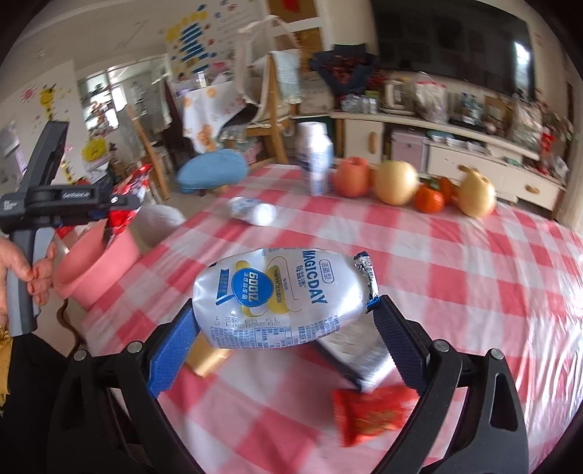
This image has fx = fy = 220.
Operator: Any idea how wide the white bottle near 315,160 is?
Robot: Looks like 62 mm.
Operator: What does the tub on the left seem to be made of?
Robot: The pinkish-red tub looks like it's made of plastic.
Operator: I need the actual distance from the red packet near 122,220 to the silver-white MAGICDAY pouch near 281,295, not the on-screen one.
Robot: I get 206 mm.
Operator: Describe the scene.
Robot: A gripper holds a white printed pouch above a table with a red-and-white checked covering. Round fruit-like items, packets and other small objects sit on the table. Behind it are a counter with drawers, a dark screen and a chair, while a hand holds another gripper device at the left.
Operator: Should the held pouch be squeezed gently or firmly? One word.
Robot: Gently
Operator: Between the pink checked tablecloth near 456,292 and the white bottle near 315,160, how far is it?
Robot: Looks like 298 mm.
